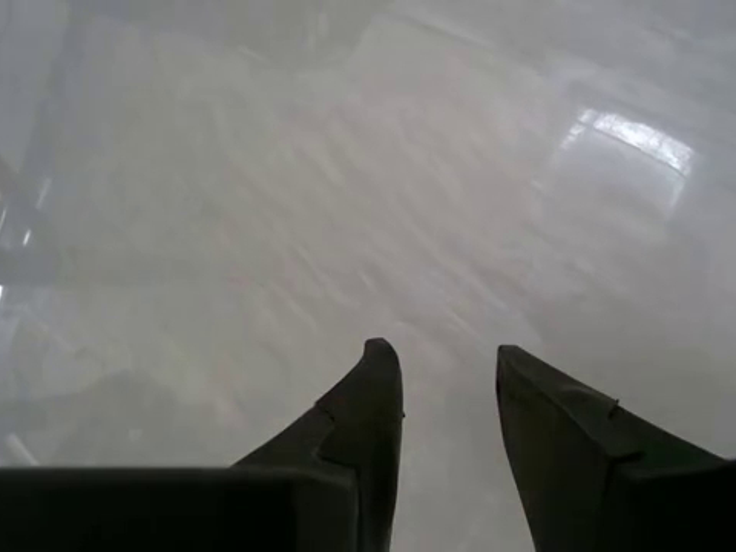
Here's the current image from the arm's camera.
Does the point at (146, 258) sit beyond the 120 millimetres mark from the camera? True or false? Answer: True
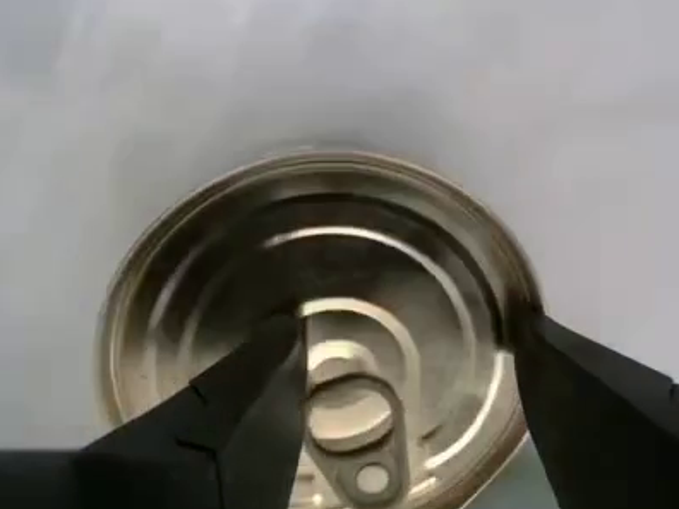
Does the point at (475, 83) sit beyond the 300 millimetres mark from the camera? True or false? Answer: False
